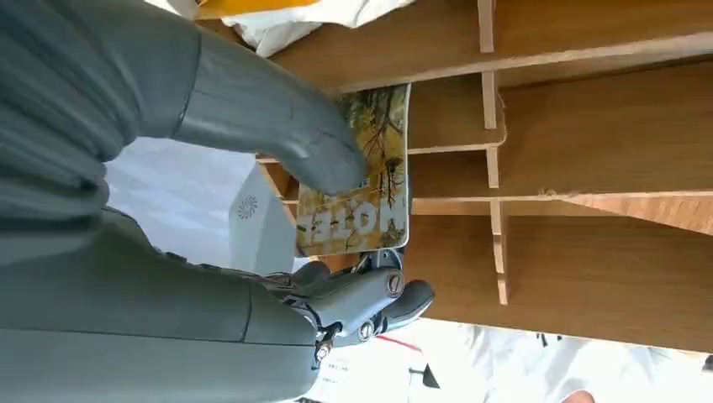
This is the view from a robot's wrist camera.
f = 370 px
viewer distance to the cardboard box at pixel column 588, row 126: 13.3 centimetres
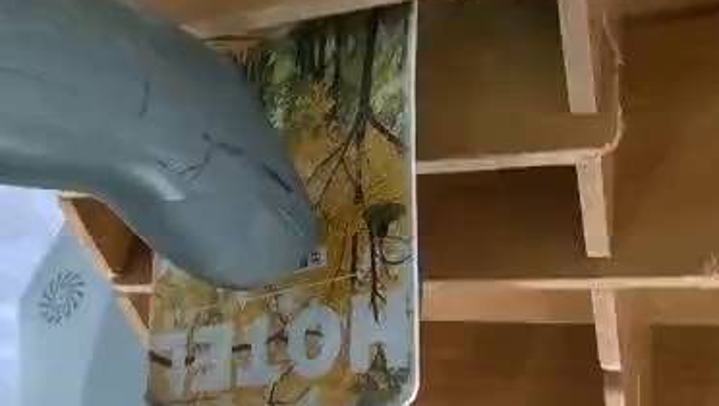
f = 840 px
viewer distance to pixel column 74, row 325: 125.4 centimetres
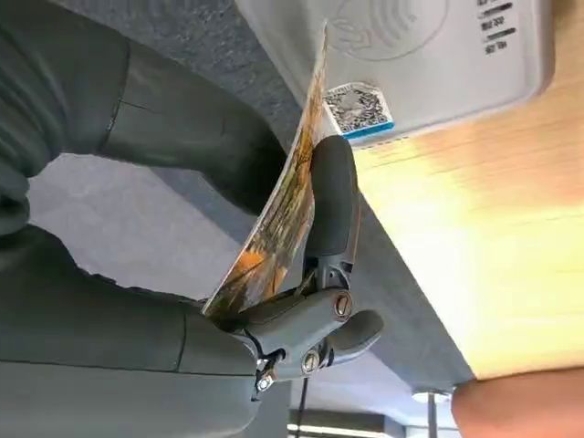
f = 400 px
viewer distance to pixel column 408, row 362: 302.6 centimetres
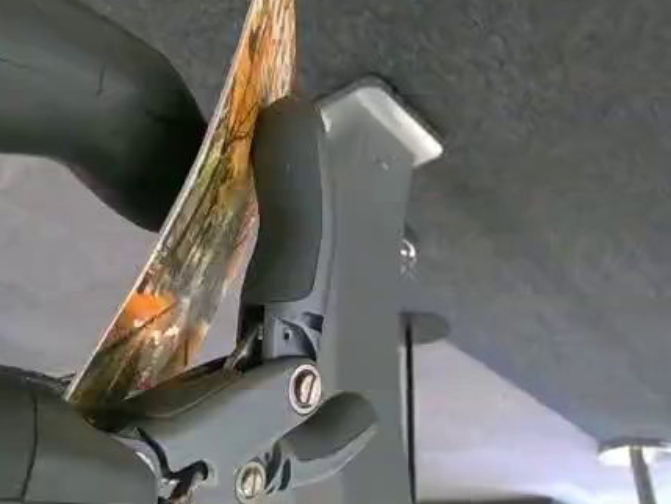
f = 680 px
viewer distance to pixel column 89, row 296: 234.5 centimetres
